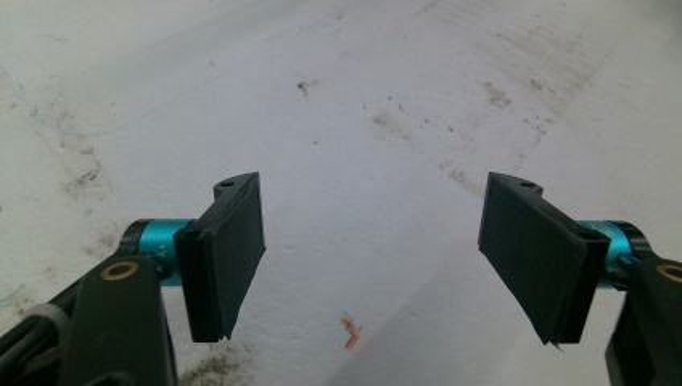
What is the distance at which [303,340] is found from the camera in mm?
130

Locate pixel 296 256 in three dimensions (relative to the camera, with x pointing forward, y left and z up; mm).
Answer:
(147, 19, -27)

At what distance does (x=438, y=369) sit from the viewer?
0.417 feet

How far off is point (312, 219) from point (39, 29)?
21.7cm

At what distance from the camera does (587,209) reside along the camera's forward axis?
0.17 meters

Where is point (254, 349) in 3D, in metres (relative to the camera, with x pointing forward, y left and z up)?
(0.127, 0.031, -0.057)

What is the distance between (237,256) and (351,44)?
7.21 inches

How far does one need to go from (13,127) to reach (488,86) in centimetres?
25.9

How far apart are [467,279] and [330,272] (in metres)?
0.06

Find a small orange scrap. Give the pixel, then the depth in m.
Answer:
(349, 332), 0.132 m

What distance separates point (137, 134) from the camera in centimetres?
17.6

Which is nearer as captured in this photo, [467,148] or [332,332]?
[332,332]

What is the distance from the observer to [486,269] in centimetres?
14.9

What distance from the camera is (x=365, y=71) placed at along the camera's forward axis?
0.21 metres

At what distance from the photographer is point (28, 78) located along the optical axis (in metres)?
0.19

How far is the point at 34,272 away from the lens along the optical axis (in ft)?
0.45

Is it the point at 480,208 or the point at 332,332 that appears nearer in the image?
the point at 332,332

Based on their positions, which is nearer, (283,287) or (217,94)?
(283,287)
